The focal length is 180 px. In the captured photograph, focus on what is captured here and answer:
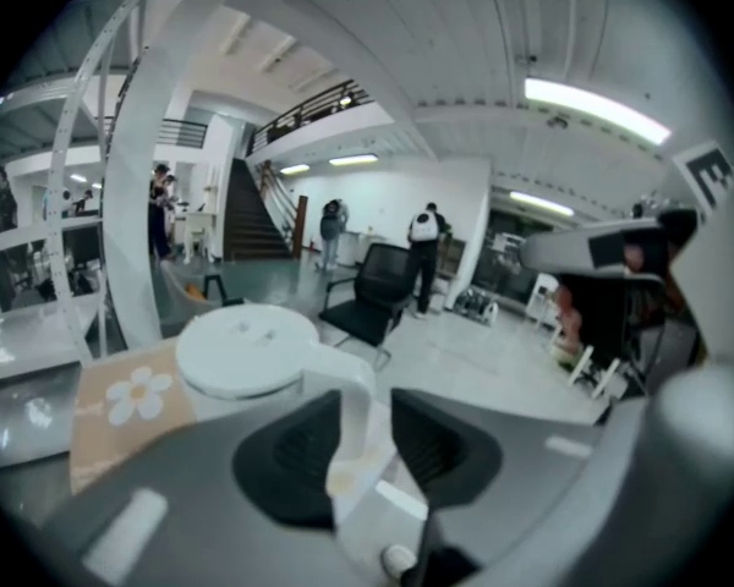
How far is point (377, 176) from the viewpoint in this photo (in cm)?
351.7

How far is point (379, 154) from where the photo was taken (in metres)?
3.39

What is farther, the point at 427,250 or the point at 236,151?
the point at 236,151

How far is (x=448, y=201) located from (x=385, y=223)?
4.113ft

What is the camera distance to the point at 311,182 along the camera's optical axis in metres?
4.52

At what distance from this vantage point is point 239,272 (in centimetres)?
217.1

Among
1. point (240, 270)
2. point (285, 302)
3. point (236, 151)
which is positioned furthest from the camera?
point (236, 151)

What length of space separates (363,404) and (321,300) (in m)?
1.94

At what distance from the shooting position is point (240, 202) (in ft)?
10.91

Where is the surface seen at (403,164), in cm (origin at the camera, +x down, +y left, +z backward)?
(-252.3, -70.5, -317.3)

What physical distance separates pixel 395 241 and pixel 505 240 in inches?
136.34

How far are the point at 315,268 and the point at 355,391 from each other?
10.452 feet

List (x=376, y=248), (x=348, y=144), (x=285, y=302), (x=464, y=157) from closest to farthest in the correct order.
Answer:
(x=376, y=248) < (x=285, y=302) < (x=464, y=157) < (x=348, y=144)

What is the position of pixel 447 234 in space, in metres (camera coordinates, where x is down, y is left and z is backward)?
(-1.002, -1.341, -2.897)

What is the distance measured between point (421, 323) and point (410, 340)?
55.9cm

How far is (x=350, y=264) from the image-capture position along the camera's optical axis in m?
3.92

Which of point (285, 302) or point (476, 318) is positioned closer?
point (285, 302)

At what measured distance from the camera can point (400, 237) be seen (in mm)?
3452

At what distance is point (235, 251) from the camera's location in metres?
2.55

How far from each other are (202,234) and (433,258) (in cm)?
353.7

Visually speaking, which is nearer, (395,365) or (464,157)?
(395,365)

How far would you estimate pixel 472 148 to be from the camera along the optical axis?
231.9 cm

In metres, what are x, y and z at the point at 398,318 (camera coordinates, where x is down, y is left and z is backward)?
(0.195, -0.243, -1.415)
